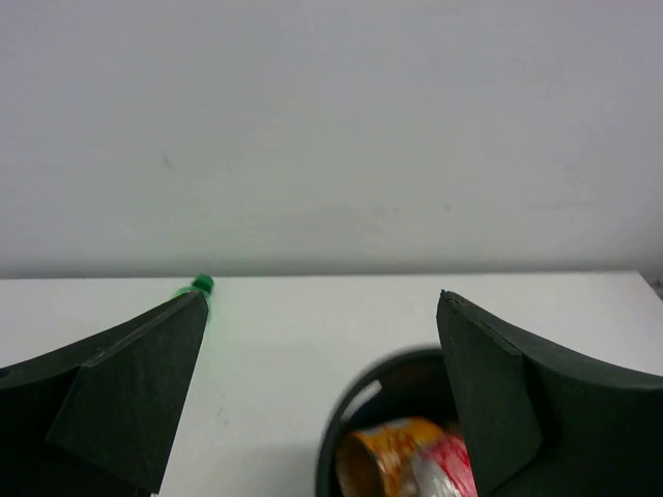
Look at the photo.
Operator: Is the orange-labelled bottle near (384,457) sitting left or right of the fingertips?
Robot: right
